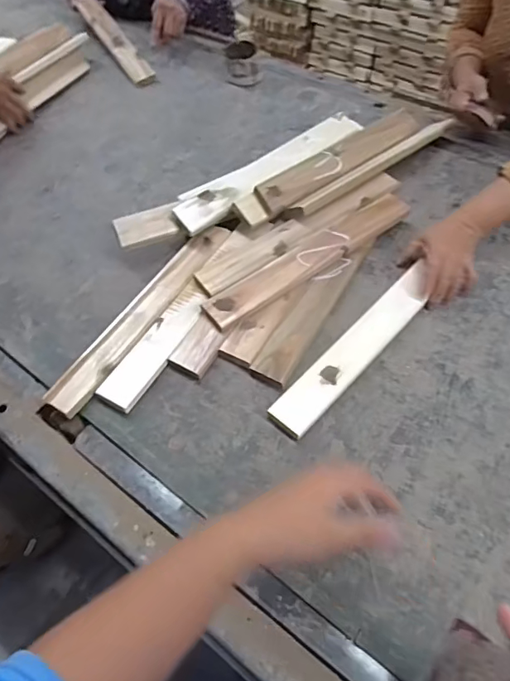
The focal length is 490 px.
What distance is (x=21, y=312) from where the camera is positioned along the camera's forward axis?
0.730m

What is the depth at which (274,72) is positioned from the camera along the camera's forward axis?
1.054m

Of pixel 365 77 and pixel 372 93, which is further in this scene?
pixel 365 77

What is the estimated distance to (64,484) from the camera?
1.880 ft

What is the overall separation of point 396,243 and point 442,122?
29.7 cm

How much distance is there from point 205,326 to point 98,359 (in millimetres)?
146

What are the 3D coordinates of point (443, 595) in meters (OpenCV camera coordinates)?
(0.186, 0.251, 0.485)

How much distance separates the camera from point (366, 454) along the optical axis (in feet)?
1.888

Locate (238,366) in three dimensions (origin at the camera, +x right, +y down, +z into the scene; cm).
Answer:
(-2.1, 3.4, 64.9)

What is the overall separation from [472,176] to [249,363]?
0.533m

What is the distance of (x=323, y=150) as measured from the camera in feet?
2.660

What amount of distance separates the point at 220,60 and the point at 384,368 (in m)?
0.857

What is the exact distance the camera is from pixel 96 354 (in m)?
0.643

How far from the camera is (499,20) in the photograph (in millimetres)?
852

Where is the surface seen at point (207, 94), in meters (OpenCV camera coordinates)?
(-0.102, -0.528, 1.058)

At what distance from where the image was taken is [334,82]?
3.397 feet

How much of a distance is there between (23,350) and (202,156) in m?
0.490

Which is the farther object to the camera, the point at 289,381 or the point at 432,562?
the point at 289,381

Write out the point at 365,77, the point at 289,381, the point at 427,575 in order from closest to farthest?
the point at 427,575 < the point at 289,381 < the point at 365,77

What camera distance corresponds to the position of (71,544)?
1.308 meters

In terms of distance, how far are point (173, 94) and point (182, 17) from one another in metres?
0.203

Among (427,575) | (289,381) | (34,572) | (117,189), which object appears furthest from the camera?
(34,572)
